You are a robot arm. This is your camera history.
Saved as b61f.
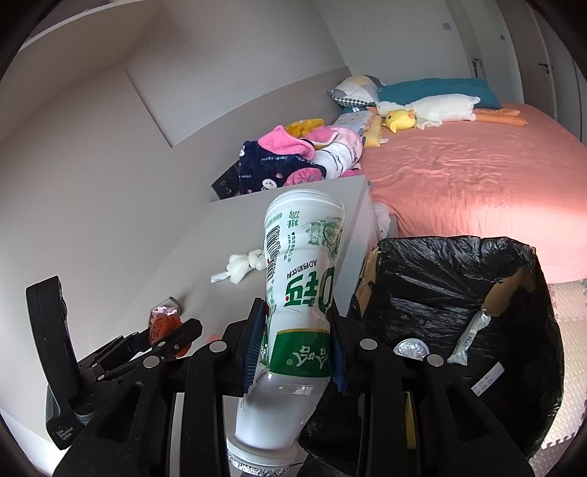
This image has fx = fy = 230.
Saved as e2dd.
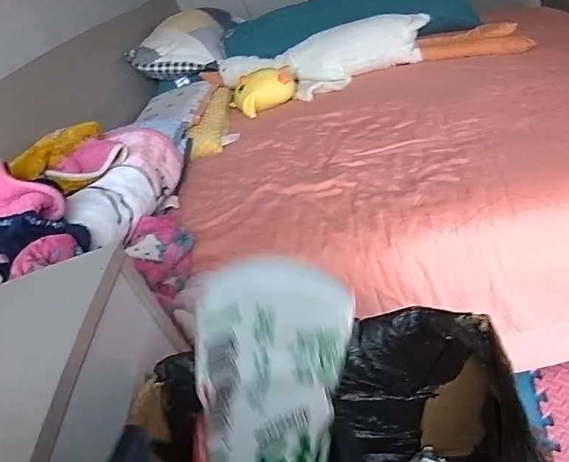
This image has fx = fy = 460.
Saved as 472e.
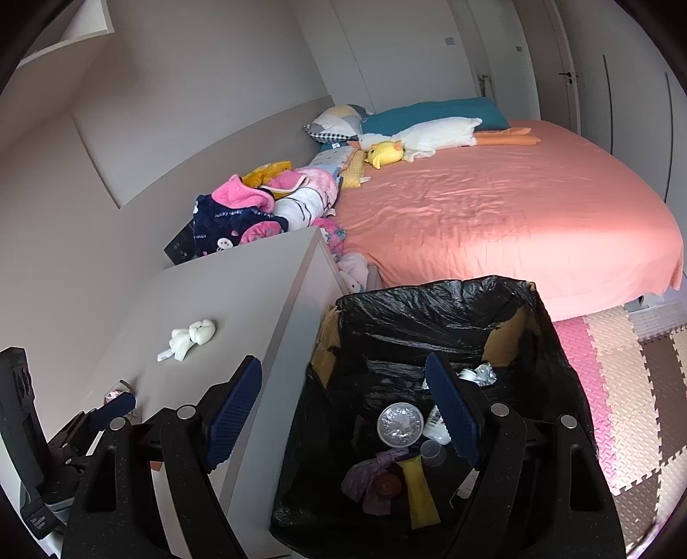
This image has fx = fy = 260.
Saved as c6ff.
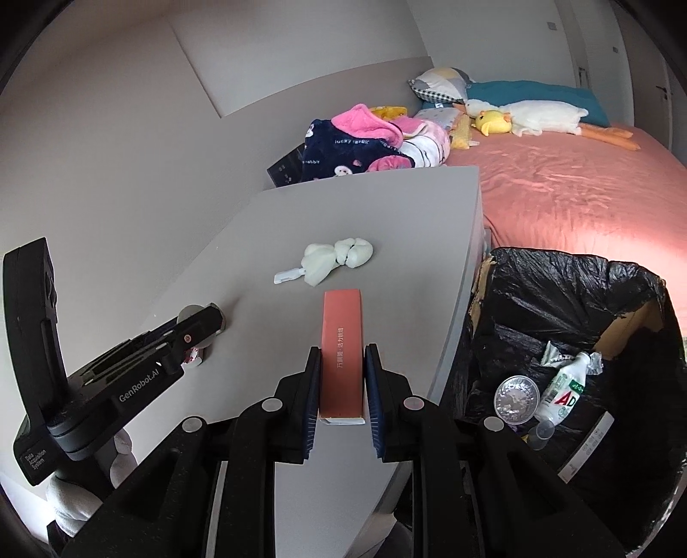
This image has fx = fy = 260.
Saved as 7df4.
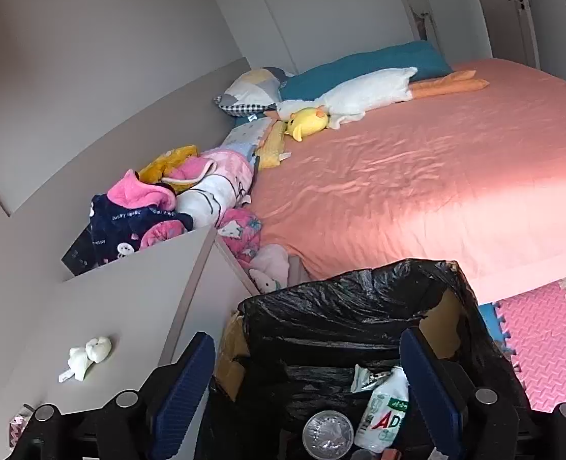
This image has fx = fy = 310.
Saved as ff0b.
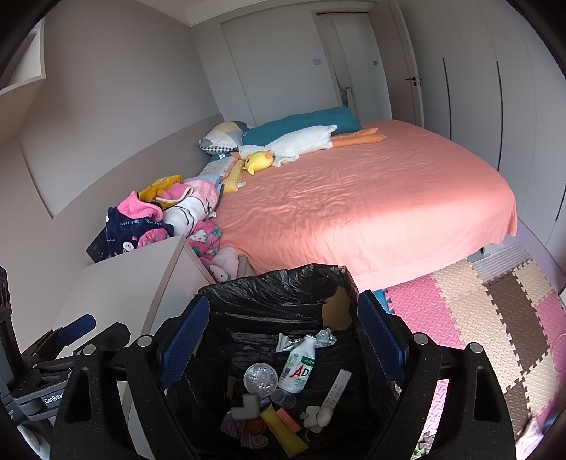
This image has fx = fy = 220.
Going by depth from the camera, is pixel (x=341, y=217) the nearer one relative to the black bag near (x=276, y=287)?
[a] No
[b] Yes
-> [a]
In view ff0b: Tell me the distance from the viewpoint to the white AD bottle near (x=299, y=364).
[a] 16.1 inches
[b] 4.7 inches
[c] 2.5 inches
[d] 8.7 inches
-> [a]
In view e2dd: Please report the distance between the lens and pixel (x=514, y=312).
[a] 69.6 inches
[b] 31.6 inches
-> [b]
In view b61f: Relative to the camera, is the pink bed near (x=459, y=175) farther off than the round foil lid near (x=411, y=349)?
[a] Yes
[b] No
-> [a]
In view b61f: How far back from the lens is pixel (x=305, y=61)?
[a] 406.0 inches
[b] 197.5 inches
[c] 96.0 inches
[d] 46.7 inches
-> [d]
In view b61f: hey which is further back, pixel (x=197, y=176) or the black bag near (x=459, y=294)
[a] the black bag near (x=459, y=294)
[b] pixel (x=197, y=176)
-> [b]
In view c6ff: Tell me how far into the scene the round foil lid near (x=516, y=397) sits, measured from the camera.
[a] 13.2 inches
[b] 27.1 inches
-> [a]
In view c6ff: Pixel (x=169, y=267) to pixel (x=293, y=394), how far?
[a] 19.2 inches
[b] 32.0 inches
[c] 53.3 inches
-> [a]
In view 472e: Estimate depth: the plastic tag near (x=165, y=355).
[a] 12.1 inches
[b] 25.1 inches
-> [a]
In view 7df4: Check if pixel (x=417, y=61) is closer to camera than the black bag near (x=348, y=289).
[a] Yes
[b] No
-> [b]
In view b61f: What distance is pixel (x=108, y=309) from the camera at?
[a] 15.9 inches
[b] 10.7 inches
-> [a]
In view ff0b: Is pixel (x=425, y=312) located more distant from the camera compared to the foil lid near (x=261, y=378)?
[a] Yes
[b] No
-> [a]
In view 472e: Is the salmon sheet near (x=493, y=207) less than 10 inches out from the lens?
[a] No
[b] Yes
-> [a]
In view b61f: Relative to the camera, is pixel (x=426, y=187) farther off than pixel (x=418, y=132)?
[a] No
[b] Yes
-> [a]
